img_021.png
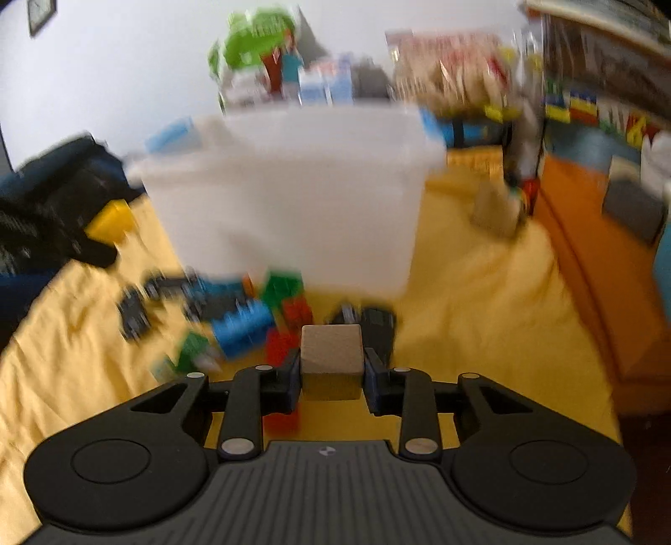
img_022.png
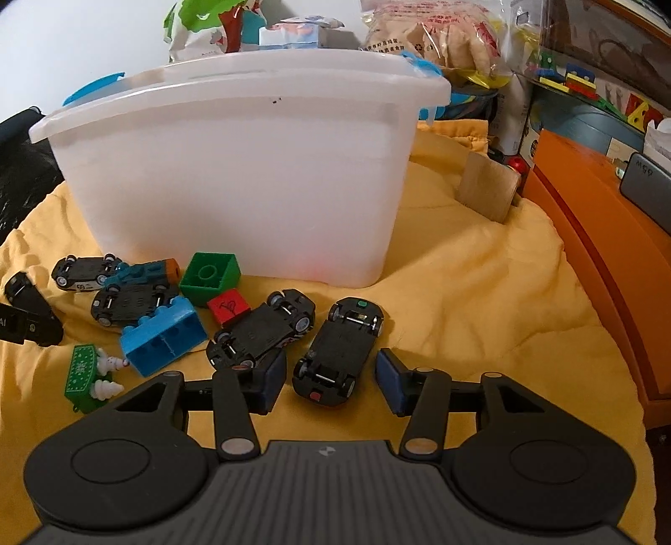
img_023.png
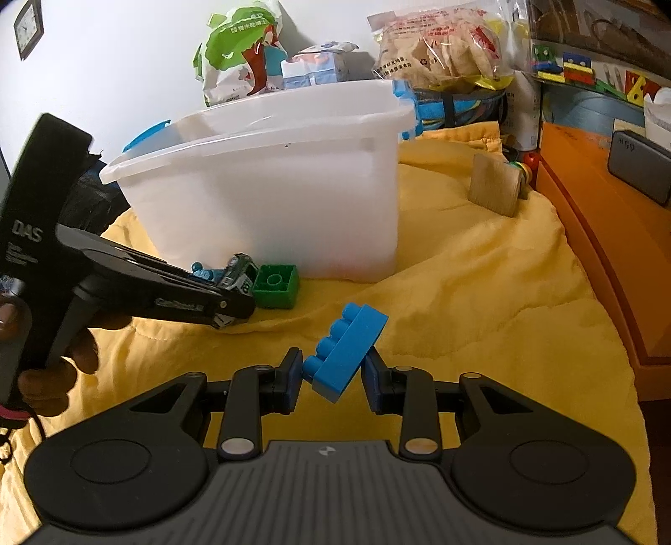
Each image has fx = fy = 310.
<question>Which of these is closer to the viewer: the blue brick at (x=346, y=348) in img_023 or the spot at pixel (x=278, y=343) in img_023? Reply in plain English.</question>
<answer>Closer: the blue brick at (x=346, y=348) in img_023</answer>
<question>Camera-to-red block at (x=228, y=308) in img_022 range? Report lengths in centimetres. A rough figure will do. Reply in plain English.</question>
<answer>Approximately 17 cm.</answer>
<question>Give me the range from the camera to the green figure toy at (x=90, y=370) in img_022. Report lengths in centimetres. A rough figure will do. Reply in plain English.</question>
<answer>Depth: 13 cm.</answer>
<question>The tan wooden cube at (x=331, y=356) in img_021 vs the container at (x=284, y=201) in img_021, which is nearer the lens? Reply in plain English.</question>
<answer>Should be the tan wooden cube.</answer>
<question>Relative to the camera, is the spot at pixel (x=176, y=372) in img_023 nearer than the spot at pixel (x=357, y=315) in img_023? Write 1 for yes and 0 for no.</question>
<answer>0</answer>
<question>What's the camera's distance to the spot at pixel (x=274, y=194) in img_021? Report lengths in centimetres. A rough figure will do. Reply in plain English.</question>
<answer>That's 23 cm.</answer>
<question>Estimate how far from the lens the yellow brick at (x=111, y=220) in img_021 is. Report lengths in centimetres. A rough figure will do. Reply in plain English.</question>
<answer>The yellow brick at (x=111, y=220) in img_021 sits about 18 cm away.</answer>
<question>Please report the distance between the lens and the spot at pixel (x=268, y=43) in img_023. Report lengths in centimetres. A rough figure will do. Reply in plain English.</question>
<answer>Somewhere near 48 cm.</answer>
